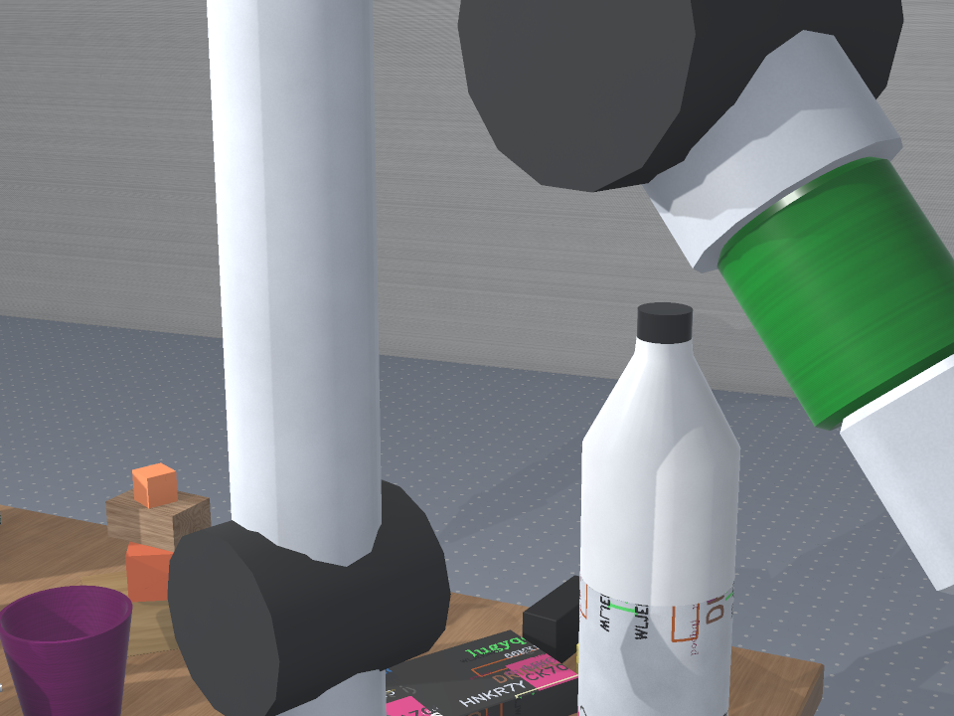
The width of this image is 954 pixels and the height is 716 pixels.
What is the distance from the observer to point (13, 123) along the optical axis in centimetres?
469.4

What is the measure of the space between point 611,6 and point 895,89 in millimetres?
3467

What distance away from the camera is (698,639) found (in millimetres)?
805

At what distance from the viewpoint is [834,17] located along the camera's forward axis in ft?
1.425

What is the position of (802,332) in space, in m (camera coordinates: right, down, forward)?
(0.094, -0.007, 0.419)

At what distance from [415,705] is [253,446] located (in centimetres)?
34.1

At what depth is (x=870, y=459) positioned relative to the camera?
406 mm

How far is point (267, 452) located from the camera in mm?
665

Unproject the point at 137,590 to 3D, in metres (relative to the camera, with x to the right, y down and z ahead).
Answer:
(-0.245, 0.168, 1.054)

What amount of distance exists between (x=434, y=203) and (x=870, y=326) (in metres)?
3.845

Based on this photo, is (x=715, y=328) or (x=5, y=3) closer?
(x=715, y=328)

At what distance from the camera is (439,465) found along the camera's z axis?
3.468 m

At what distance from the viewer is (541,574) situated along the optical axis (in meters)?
2.866

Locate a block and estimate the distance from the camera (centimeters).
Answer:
[155,485], 105.9 centimeters

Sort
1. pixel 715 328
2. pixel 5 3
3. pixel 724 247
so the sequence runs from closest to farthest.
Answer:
pixel 724 247, pixel 715 328, pixel 5 3

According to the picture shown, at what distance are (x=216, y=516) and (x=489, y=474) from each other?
2.122ft

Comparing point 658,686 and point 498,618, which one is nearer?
point 658,686

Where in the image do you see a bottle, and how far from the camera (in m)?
[658,535], 0.784 m

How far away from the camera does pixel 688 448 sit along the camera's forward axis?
0.777 m
